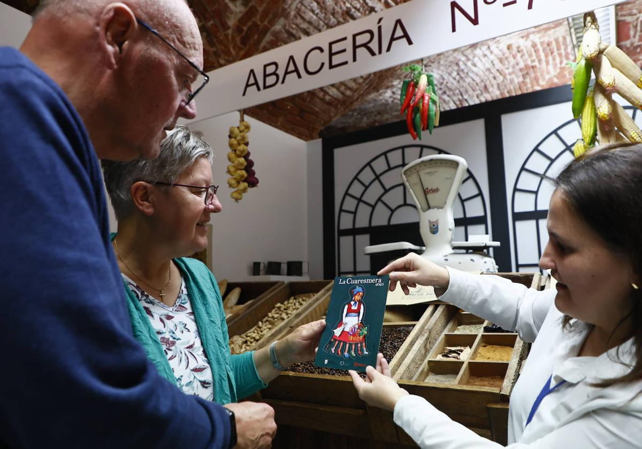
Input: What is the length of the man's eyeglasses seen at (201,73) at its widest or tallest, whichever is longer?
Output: 0.130m
